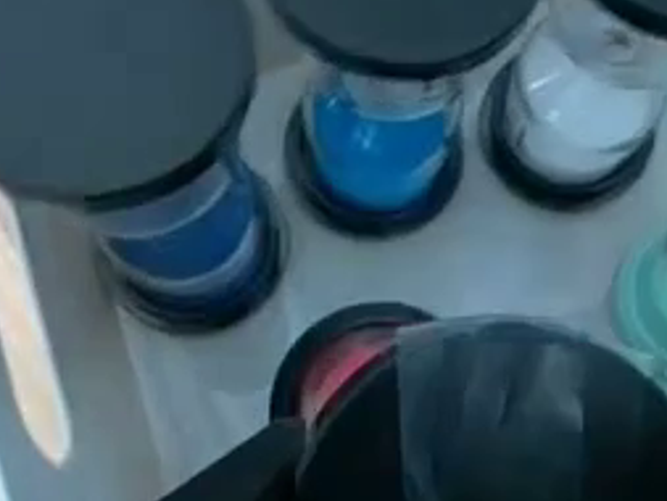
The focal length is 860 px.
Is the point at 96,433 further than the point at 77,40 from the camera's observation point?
Yes

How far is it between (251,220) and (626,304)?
0.314 feet

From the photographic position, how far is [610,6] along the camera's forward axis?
0.446 feet

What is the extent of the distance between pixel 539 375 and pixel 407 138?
10.3 centimetres

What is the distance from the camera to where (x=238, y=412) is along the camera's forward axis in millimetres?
214

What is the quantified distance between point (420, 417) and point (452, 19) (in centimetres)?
6.9

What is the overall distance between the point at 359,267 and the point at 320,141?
0.04 metres

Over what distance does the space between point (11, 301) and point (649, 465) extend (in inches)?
7.05

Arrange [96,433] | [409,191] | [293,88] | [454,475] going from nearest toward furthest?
[454,475]
[96,433]
[409,191]
[293,88]

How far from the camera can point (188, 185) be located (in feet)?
0.44

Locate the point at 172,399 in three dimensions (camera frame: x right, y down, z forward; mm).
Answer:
(-39, 37, 215)

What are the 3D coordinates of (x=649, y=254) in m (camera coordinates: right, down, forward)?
(0.078, 0.001, 0.205)

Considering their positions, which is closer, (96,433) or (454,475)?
(454,475)

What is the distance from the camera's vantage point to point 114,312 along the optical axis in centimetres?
22.2

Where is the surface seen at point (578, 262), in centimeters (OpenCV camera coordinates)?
(6.5, 0.3, 22.2)

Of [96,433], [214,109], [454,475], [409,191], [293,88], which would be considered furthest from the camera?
[293,88]

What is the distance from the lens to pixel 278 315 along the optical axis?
0.722ft

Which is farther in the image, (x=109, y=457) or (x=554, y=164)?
(x=554, y=164)

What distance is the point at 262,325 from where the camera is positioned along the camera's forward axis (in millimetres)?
220

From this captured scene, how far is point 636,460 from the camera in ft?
0.28

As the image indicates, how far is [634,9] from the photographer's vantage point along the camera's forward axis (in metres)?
0.13

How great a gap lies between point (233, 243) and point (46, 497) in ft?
0.22

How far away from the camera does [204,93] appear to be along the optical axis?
12.6 cm
